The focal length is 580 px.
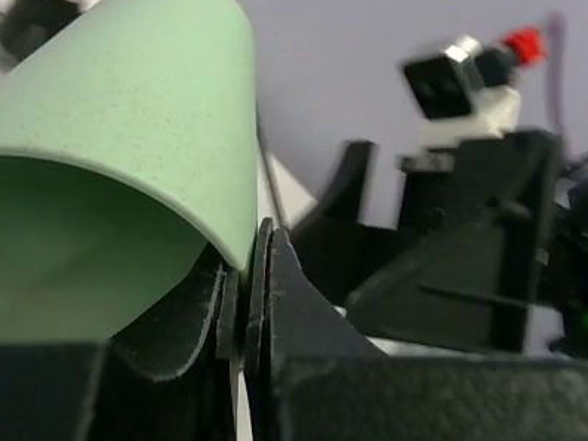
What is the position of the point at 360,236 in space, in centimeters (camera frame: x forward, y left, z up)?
(33.6, -3.8, -0.8)

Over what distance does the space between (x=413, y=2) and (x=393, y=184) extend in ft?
0.754

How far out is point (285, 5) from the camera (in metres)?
0.690

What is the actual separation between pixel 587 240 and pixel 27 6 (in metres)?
0.482

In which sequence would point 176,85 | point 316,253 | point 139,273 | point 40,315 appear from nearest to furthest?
point 176,85, point 40,315, point 139,273, point 316,253

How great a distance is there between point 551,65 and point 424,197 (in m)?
0.375

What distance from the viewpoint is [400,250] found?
31.4 centimetres

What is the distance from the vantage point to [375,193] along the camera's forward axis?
76.6 cm

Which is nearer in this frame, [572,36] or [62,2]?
[62,2]

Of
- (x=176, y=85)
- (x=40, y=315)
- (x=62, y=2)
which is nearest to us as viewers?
(x=176, y=85)

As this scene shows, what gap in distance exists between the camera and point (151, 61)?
0.445ft

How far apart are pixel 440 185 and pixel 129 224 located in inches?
7.60

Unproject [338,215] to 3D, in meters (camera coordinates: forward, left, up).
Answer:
(0.331, -0.025, 0.003)

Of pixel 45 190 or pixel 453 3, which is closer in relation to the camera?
pixel 45 190

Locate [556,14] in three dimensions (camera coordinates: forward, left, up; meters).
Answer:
(0.584, -0.271, 0.213)

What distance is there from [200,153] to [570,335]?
31.3cm

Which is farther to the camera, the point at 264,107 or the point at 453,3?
the point at 264,107

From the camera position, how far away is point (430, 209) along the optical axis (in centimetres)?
32.7

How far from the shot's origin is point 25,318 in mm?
153

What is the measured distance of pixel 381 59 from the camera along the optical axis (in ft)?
2.225

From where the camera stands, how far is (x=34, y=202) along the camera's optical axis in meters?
0.165

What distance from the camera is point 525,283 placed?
0.249m

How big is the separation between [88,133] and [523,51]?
271 millimetres
